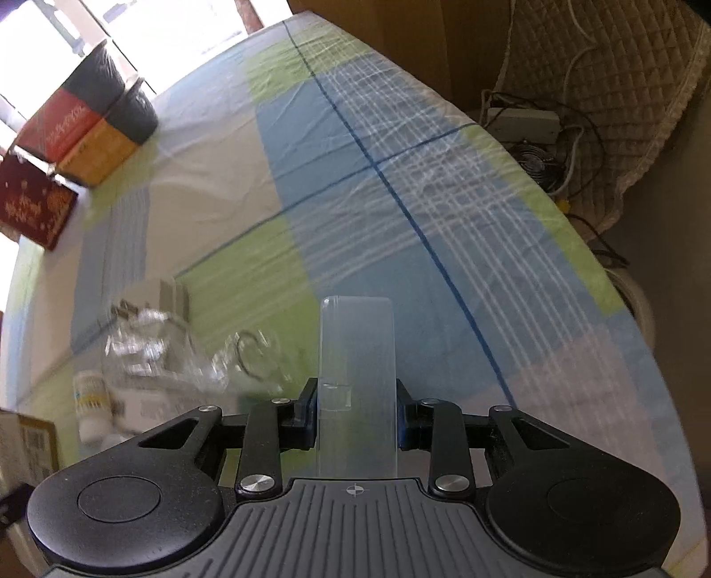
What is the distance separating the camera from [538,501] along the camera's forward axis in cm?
4.7

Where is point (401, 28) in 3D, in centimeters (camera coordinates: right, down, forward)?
(9.5, -57.5, 49.6)

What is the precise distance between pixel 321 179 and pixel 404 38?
1.838ft

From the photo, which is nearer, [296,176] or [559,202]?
[296,176]

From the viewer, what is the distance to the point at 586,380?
14.5 centimetres

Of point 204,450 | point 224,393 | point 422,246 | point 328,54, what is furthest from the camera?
point 328,54

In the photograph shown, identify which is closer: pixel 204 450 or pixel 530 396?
pixel 204 450

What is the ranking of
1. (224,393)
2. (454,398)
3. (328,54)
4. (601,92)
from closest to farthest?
1. (224,393)
2. (454,398)
3. (328,54)
4. (601,92)

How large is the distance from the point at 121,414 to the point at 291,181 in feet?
0.70

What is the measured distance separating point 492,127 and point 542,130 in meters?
0.11

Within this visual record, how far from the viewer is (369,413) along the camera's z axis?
107 mm

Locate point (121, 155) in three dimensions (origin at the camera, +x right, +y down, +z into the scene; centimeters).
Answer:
(-33.5, -22.0, 35.3)

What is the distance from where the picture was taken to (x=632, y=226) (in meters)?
0.45

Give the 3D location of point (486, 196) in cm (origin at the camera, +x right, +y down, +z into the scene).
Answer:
(8.7, -7.4, 19.9)

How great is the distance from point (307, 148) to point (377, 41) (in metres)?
0.49

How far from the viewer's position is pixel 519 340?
6.46 inches

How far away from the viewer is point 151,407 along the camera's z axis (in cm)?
16.8

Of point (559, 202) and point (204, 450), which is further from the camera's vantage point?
point (559, 202)

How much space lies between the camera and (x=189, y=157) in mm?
308

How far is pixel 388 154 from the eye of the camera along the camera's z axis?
233mm

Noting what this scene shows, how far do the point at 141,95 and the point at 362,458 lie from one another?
0.50 meters

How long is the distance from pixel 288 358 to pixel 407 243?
10.1 centimetres

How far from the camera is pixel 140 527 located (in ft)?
0.12
